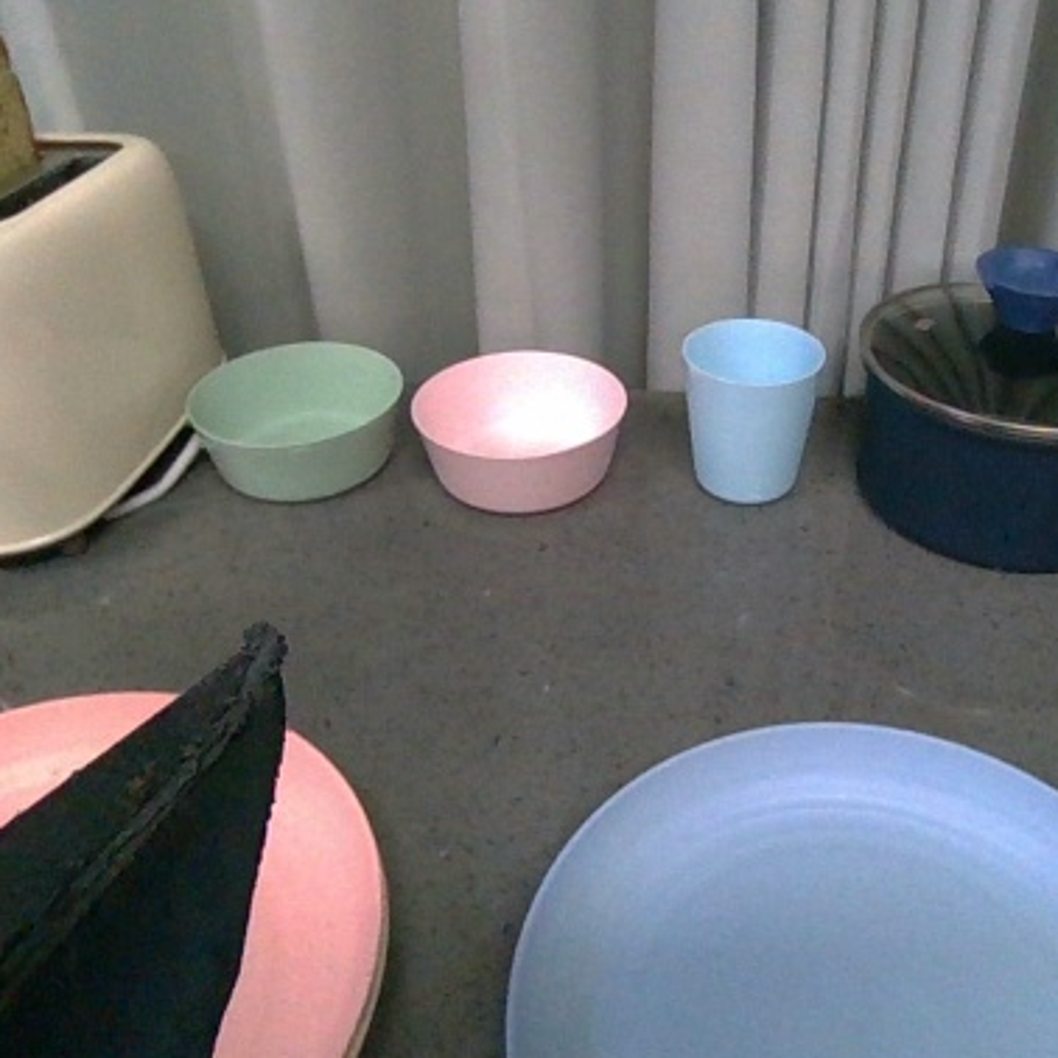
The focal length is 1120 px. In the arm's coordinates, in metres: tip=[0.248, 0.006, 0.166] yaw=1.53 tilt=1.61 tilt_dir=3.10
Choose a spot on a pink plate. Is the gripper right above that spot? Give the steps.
Pink plate: at (326, 894)
Going straight down, the gripper lands: below the picture
Error right in the picture ≈ -0.122 m
Error up in the picture ≈ 0.175 m
Picture right, in the arm's axes = (cos(yaw), sin(yaw)) = (cos(1.53), sin(1.53)) = (0.041, 0.999)
Picture up, in the arm's axes = (-sin(yaw), cos(yaw)) = (-0.999, 0.041)
Move = error right × picture right + error up × picture up = -0.122 × (0.041, 0.999) + 0.175 × (-0.999, 0.041) = (-0.180, -0.115) m
Target = tip + move = (0.248, 0.006) + (-0.180, -0.115) = (0.068, -0.109) m
Distance to move = √((-0.180)² + (-0.115)²) = 0.214 m
Lined up (within 0.02 m)? 0.214 ≥ 0.02, so no
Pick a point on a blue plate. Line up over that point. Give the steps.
Blue plate: at (871, 925)
Going straight down, the gripper lands: below the picture
Error right in the picture ≈ 0.061 m
Error up in the picture ≈ 0.179 m
Picture right, in the arm's axes = (cos(yaw), sin(yaw)) = (cos(1.53), sin(1.53)) = (0.041, 0.999)
Picture up, in the arm's axes = (-sin(yaw), cos(yaw)) = (-0.999, 0.041)
Move = error right × picture right + error up × picture up = 0.061 × (0.041, 0.999) + 0.179 × (-0.999, 0.041) = (-0.176, 0.068) m
Target = tip + move = (0.248, 0.006) + (-0.176, 0.068) = (0.072, 0.074) m
Distance to move = √((-0.176)² + 0.068²) = 0.189 m
Lined up before moving (within 0.02 m)? 0.189 ≥ 0.02, so no
